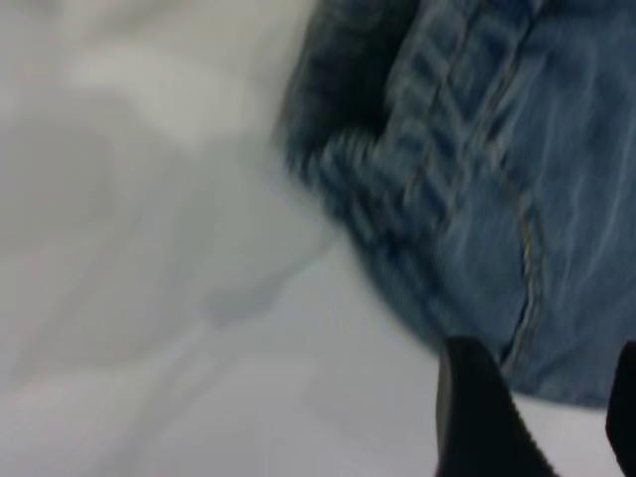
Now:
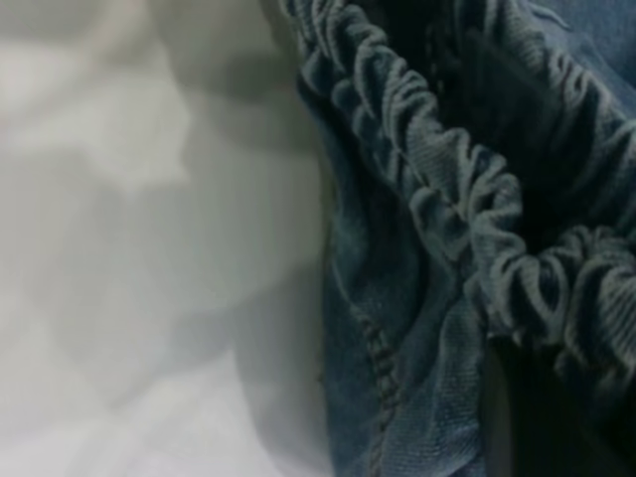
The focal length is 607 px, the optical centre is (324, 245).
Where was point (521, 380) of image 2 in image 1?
on the gripper
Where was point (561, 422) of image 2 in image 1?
on the gripper
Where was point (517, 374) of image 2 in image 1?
on the gripper
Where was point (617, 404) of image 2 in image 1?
on the gripper
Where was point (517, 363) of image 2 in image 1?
on the gripper
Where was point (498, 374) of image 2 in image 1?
on the gripper
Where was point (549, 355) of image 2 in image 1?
on the gripper
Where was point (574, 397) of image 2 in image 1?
on the gripper
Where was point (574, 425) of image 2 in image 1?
on the gripper
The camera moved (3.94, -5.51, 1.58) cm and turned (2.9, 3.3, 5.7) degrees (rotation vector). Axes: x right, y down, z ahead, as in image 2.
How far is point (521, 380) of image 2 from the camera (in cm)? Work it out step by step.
Match in image 1: it moves with the camera, so can't triangulate
Estimated depth ≈ 10.6 cm
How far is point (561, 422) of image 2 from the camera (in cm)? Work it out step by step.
Match in image 1: it moves with the camera, so can't triangulate
Estimated depth ≈ 9.4 cm
